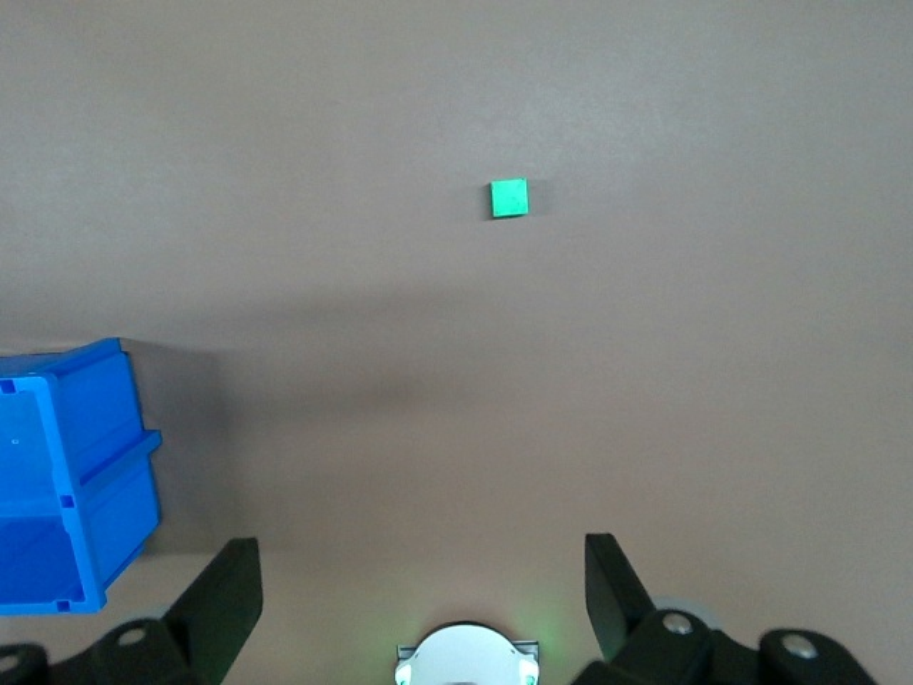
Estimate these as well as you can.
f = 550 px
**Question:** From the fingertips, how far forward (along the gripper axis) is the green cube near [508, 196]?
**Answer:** 407 mm

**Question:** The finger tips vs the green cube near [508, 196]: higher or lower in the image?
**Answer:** Lower

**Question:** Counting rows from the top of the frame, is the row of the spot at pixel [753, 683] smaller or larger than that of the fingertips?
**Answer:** Larger

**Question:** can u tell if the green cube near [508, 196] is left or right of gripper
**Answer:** Right

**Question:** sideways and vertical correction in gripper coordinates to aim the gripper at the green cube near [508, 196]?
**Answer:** Right: 63 mm; up: 162 mm

